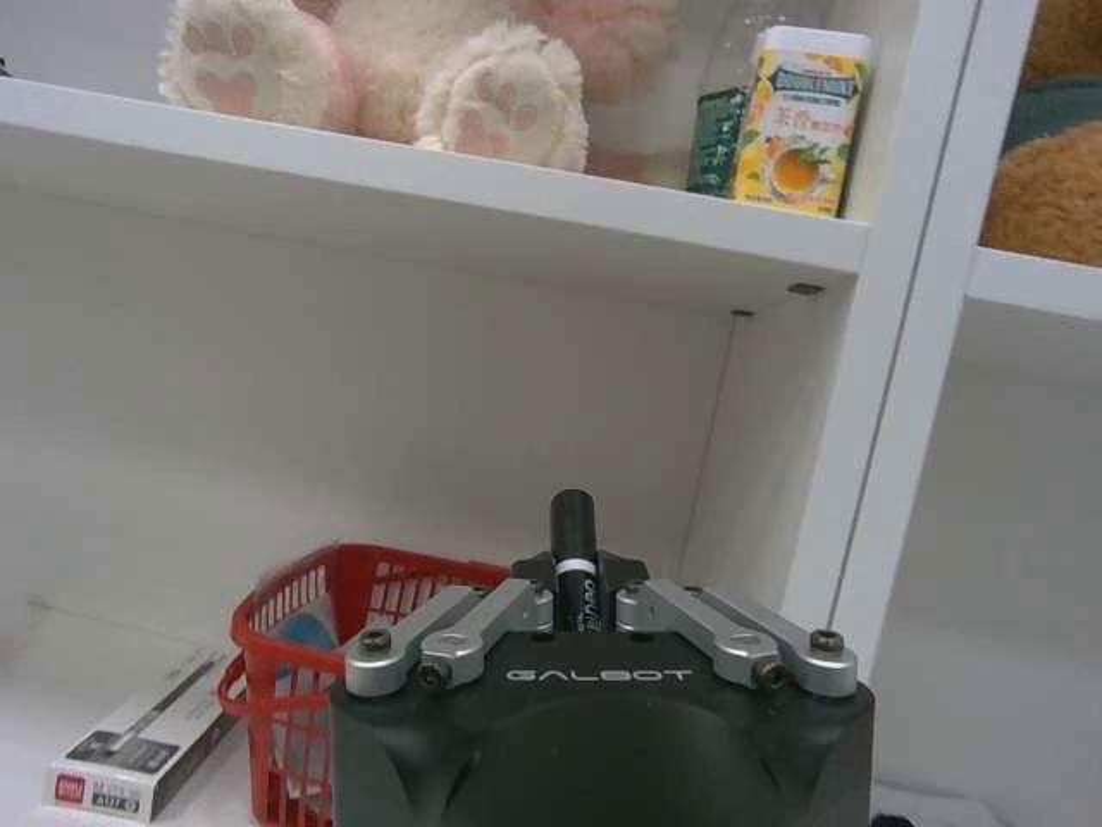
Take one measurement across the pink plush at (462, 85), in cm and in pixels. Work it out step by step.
Real size ≈ 23.7 cm
Edge pixels: (162, 85), (648, 85)
Size in the image = 648 − 162 = 486 px
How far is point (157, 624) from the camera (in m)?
0.54
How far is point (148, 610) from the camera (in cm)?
53.4
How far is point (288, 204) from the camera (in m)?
0.33
